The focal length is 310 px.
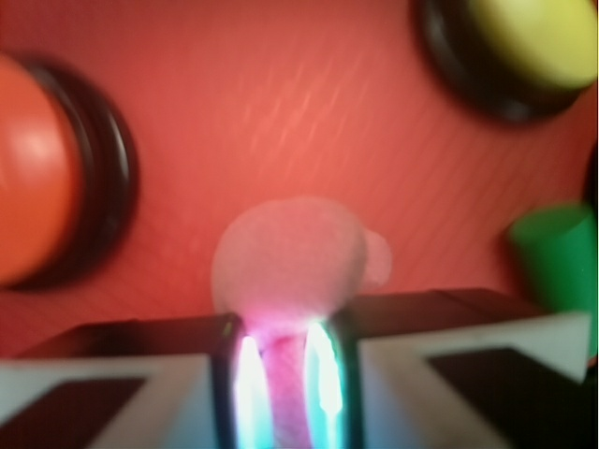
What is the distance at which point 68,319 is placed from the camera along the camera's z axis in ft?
0.409

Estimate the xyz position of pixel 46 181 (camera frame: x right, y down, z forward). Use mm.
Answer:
(-74, -15, 91)

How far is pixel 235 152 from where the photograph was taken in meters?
0.126

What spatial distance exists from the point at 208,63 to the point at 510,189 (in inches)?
5.65

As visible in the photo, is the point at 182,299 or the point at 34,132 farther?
the point at 182,299

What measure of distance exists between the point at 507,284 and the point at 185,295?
144mm

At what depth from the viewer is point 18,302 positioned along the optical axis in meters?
0.122

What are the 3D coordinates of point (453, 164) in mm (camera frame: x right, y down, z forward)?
(75, -29, 134)

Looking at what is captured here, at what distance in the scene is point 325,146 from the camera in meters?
0.129

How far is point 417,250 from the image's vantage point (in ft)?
0.444

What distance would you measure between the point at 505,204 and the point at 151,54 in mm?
167

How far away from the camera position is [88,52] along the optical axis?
119 mm

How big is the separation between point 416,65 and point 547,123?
7.1 centimetres

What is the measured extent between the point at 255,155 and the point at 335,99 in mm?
41

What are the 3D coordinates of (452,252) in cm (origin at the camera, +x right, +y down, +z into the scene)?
(7.5, 1.0, 13.6)

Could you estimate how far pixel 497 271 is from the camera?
5.35 inches

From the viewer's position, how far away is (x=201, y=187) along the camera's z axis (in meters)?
0.126

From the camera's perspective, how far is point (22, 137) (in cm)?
8.8

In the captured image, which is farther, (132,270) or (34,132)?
(132,270)

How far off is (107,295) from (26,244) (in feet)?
0.132
